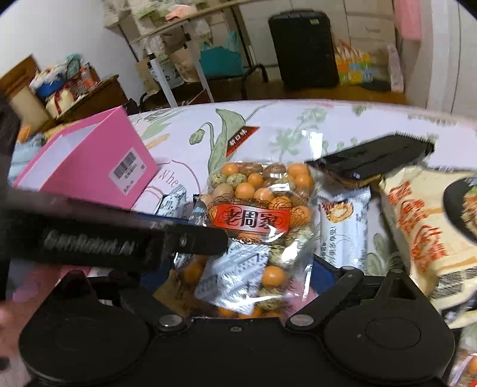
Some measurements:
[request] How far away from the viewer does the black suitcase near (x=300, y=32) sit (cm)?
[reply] Estimated at 95.1 cm.
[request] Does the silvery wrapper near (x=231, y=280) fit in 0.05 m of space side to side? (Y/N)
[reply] Y
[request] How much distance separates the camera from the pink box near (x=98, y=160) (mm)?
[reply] 213 mm or so.
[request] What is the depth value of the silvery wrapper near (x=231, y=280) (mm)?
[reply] 138 mm.
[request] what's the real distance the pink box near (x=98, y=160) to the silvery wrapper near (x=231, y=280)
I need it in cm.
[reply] Close to 19.6 cm.
